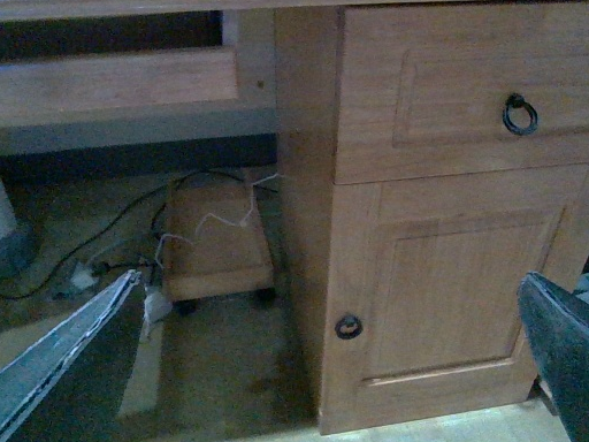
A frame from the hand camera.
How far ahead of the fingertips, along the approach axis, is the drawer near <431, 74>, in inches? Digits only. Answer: 15.4
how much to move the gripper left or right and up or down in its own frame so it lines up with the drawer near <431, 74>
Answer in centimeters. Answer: right: 13.7; down: 6.7
